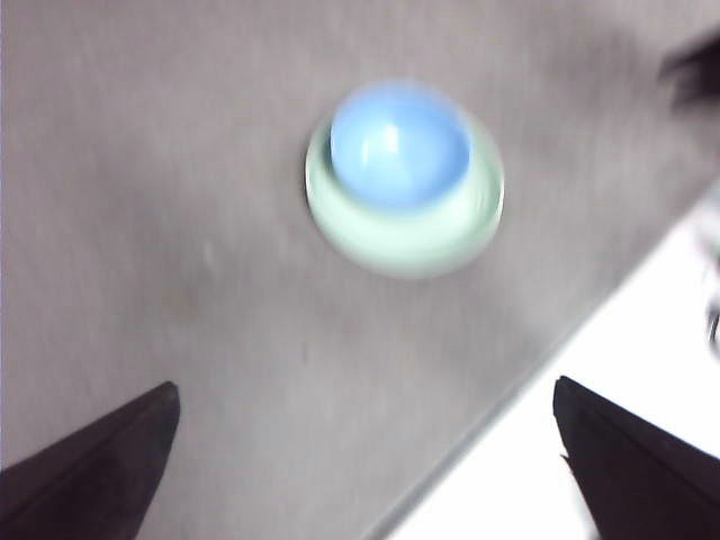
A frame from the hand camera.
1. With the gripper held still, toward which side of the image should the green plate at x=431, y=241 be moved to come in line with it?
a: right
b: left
b
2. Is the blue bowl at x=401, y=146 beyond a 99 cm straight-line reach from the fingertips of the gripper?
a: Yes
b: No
b
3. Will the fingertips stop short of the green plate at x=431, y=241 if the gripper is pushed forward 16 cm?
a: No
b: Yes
b
